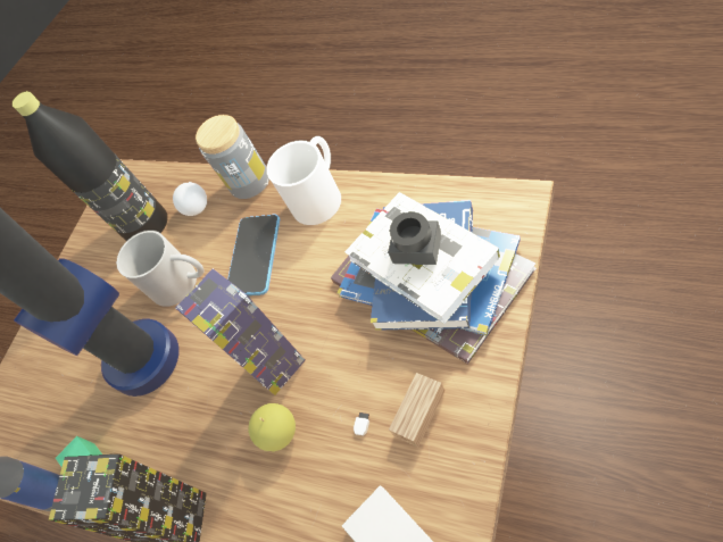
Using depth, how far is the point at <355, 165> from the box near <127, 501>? The point at <355, 165> and the box near <127, 501> are 1621mm apart.
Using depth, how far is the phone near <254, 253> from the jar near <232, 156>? The phone near <254, 253> and the jar near <232, 156> are 158mm apart.
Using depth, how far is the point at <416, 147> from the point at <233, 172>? The point at <416, 147> and the point at <233, 172> are 1200mm apart.
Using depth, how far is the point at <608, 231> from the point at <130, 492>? The point at <608, 231> and the point at <130, 492> are 1489mm apart.
